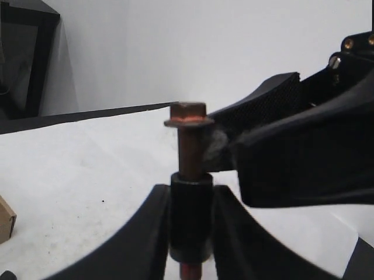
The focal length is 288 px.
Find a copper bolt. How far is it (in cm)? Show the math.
Pixel: (188, 137)
Edge pixels: (179, 174), (192, 102)
Size in the image = √((192 - 179)² + (174 - 102)²) = 73 px
Real size ≈ 2.8 cm
Depth = focal length × real size / size in the image = 288 × 2.8 / 73 = 11.0 cm
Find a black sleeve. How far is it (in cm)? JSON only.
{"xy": [190, 216], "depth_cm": 10.5}
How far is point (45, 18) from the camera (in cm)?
126.4
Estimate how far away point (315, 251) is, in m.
0.583
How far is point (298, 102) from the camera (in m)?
0.153
